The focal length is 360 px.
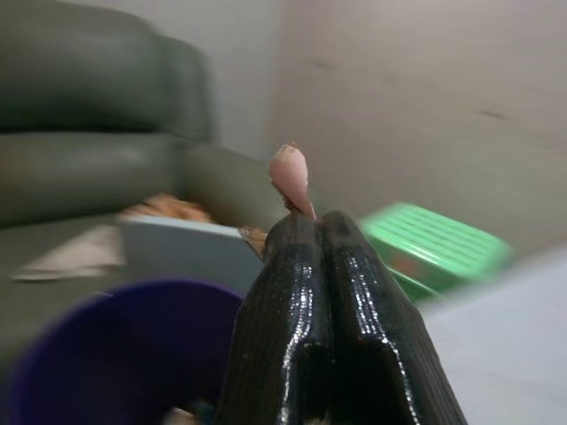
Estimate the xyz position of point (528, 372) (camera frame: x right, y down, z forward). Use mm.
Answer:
(159, 107, 233)

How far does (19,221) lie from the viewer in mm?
876

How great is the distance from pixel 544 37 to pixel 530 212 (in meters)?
0.374

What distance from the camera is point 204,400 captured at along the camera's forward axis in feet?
1.823

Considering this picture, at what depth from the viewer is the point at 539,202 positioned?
79.3cm

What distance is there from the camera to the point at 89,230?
877mm

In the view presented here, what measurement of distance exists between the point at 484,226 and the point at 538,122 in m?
0.258

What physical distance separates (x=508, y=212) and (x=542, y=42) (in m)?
0.372

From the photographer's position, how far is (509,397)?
0.694 ft

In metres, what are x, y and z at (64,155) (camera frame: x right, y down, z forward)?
(-0.568, -0.136, 0.923)

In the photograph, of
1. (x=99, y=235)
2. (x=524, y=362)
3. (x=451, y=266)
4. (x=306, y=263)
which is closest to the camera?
(x=306, y=263)

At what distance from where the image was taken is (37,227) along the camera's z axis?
875 mm

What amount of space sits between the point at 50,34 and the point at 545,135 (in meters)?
1.177

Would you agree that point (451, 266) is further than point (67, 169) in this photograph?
No

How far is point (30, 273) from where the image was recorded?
2.508 ft

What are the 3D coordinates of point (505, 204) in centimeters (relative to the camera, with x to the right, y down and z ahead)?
(51.8, -0.7, 83.7)

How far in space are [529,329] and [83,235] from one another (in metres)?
0.889

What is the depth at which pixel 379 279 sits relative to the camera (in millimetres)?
66

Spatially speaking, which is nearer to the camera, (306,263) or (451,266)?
(306,263)

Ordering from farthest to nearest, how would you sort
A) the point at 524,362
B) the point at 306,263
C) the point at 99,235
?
the point at 99,235 > the point at 524,362 > the point at 306,263

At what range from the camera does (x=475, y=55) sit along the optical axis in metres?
0.850

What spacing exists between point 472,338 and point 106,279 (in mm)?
734
